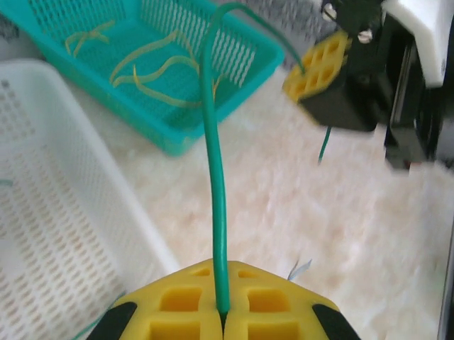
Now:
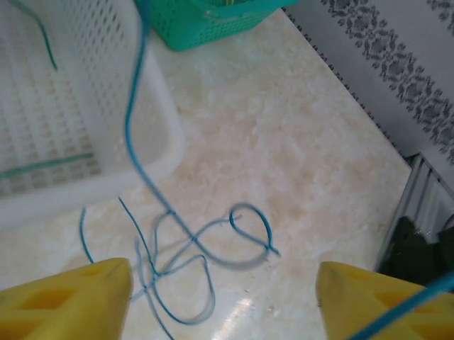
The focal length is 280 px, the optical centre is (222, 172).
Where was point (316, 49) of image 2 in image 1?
hidden
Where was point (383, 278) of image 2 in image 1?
on the gripper
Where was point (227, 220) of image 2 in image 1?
hidden
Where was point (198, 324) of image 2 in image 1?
out of view
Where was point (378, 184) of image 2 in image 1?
[421, 211]
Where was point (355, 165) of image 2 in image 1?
[388, 199]
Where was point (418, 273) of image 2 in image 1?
out of view
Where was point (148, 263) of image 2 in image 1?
out of view
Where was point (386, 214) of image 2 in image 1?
[439, 244]
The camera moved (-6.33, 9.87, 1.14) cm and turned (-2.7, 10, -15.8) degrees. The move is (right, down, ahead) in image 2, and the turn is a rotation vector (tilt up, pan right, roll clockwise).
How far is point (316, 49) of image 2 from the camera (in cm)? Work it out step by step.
Same point in image 1: hidden, so can't triangulate
Estimated depth: about 65.6 cm
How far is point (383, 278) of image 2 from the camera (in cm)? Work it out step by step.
Same point in image 1: it moves with the camera, so can't triangulate
Estimated depth: about 7.8 cm
